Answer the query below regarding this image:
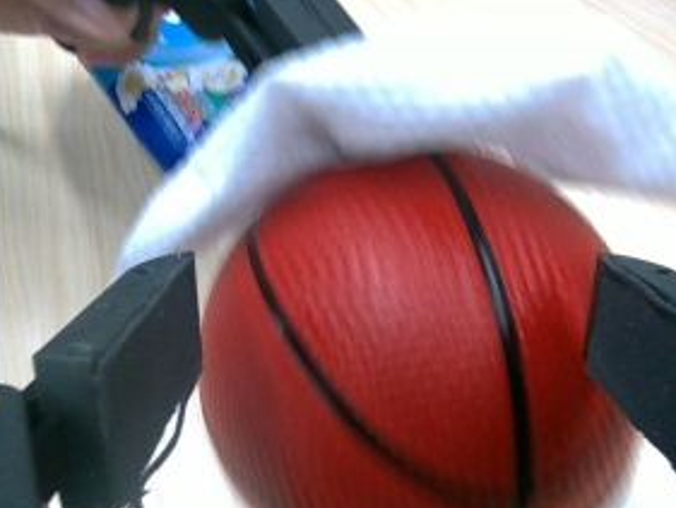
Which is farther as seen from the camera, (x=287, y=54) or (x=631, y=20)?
(x=631, y=20)

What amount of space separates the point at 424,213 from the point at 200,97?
14.3 cm

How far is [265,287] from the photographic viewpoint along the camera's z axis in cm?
11.8

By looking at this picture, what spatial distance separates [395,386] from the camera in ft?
0.348

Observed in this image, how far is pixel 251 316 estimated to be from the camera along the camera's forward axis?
4.71 inches

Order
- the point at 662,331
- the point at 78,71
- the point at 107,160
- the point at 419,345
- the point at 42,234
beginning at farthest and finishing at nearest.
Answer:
the point at 78,71
the point at 107,160
the point at 42,234
the point at 419,345
the point at 662,331

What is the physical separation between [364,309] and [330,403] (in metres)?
0.021

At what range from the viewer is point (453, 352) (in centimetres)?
9.3

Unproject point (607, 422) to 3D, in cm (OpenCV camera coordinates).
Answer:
(5.1, 3.2, 9.8)

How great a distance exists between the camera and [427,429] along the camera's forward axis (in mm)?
106

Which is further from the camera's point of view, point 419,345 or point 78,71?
point 78,71

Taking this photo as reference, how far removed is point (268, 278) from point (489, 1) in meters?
0.382

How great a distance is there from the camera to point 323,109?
0.111 m

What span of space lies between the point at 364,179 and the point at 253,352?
4.7 centimetres

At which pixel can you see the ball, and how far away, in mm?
(402, 355), 103 mm

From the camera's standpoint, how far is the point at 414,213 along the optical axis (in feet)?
0.381

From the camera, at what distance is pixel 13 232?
277 millimetres

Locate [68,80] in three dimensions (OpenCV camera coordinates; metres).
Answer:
(-0.186, -0.120, 0.361)
